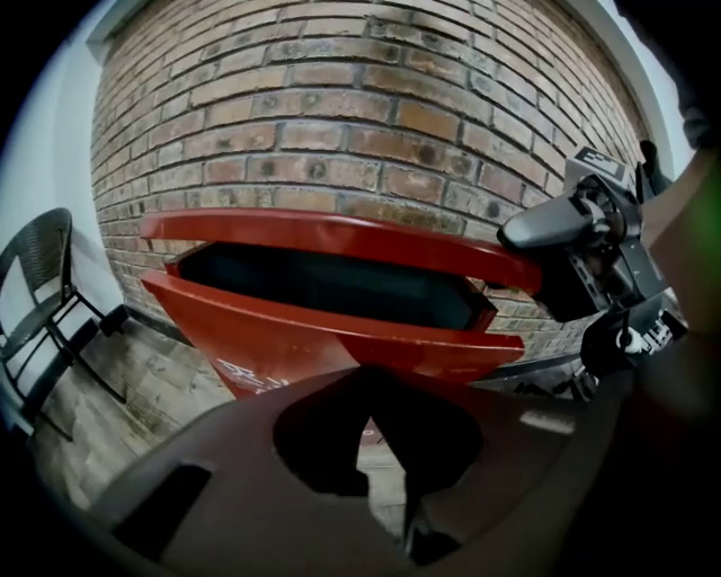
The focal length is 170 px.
**Question:** How far from point x=291, y=188 is point x=437, y=165 in metres?
**Answer:** about 0.262 m

**Question:** Work out how far point x=371, y=151 is from the camera's viewpoint. I need it in metres.
**Answer:** about 0.239 m

**Question:** I'm wondering how far point x=414, y=191 is from point x=397, y=166. I need it in metres.
**Answer:** about 0.052 m

**Question:** Depth estimate for point x=291, y=188, please. I need it in metres.
**Answer:** about 0.268 m

**Question:** Where along the depth axis is point x=414, y=191, counting from the camera in metres?
**Answer:** about 0.271 m

**Question:** Report the depth value at point x=362, y=154. I need it in metres.
**Answer:** about 0.242 m

**Question:** At what distance from the camera does point x=259, y=194 appear in metres?
**Answer:** about 0.269 m

